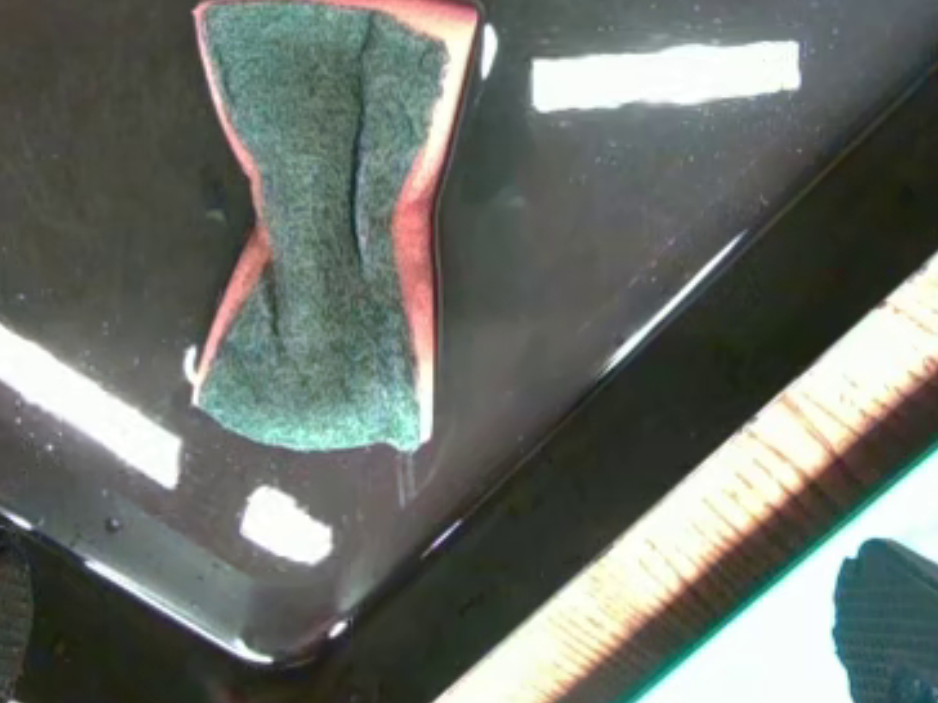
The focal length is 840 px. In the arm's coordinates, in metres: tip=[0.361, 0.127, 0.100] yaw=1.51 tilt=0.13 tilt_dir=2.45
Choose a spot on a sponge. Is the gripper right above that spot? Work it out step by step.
Sponge: pixel (338, 57)
Spot straight below the gripper: (401, 317)
Gap right in the picture ~ -0.011 m
Gap up in the picture ~ 0.051 m
Picture right, in the arm's axes = (cos(yaw), sin(yaw)) = (cos(1.51), sin(1.51)) = (0.061, 0.998)
Picture up, in the arm's axes = (-sin(yaw), cos(yaw)) = (-0.998, 0.061)
Move = gap right * picture right + gap up * picture up = -0.011 * (0.061, 0.998) + 0.051 * (-0.998, 0.061) = (-0.052, -0.008) m
New position = tip + move = (0.361, 0.127) + (-0.052, -0.008) = (0.309, 0.119) m
Distance to move = sqrt((-0.052)**2 + (-0.008)**2) = 0.053 m
Lined up (within 0.02 m)? 0.053 >= 0.02, so no
